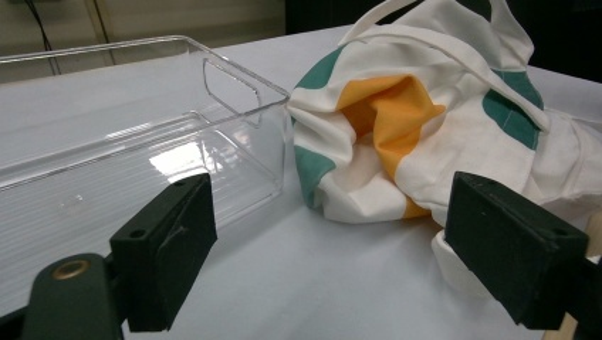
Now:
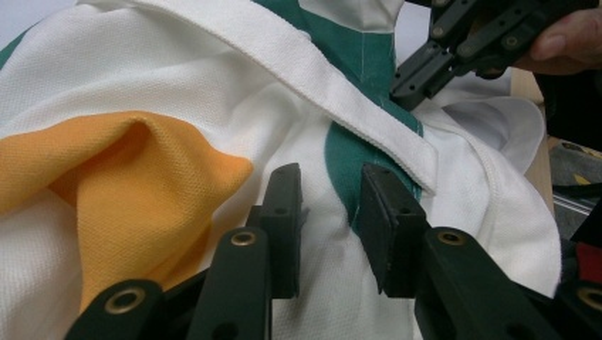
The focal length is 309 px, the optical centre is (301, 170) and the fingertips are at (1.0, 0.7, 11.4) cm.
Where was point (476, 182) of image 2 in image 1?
[571, 149]
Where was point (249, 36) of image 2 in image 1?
[451, 47]
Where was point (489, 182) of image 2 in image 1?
[580, 149]
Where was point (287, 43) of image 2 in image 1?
[469, 53]
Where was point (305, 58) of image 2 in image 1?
[478, 60]
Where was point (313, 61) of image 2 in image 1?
[481, 62]
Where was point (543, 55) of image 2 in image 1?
out of view
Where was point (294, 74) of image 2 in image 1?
[473, 65]
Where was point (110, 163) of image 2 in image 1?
[388, 94]
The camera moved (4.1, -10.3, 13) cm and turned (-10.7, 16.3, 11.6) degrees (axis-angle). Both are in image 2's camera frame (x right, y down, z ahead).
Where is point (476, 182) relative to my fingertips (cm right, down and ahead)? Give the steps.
Match in image 1: (571, 149)
Lens distortion: small
Corrected for the turn = (571, 149) rotated by (10.7, -16.3, -11.6) degrees = (439, 59)
Shift in y = 59 - 182 = -123 px
Pixels from centre = 59 - 170 = -111 px
Depth = (focal length * move down - pixels from centre * move ahead) / shift = (309 * (-10.3) - (-111) * 13) / (-123) = (-3182.7 - (-1443)) / (-123) = -1739.7 / (-123) = 14.1 cm
Right of the camera = (x - centre x) * depth / focal length = (476 - 301) * 14.1 / 309 = 8.0 cm
Down from the camera = (y - centre y) * depth / focal length = (182 - 170) * 14.1 / 309 = 0.5 cm
Offset = (right, down, depth) - fingertips = (8.0, 0.5, 14.1) - (1.0, 0.7, 11.4) = (7.0, -0.2, 2.7) cm
Between the fingers? no
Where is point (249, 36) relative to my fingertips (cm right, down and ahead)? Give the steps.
Match in image 1: (451, 47)
Lens distortion: small
Corrected for the turn = (451, 47) rotated by (10.7, -16.3, -11.6) degrees = (330, -32)
Shift in x = 330 - 249 = 81 px
Pixels from centre = 330 - 301 = 29 px
Depth = (focal length * move right - pixels from centre * move ahead) / shift = (309 * 4.1 - 29 * 13) / 81 = (1266.9 - 377) / 81 = 889.9 / 81 = 11.0 cm
Right of the camera = (x - centre x) * depth / focal length = (249 - 301) * 11.0 / 309 = -1.9 cm
Down from the camera = (y - centre y) * depth / focal length = (36 - 170) * 11.0 / 309 = -4.8 cm
Offset = (right, down, depth) - fingertips = (-1.9, -4.8, 11.0) - (1.0, 0.7, 11.4) = (-2.9, -5.5, -0.4) cm
Between the fingers? no
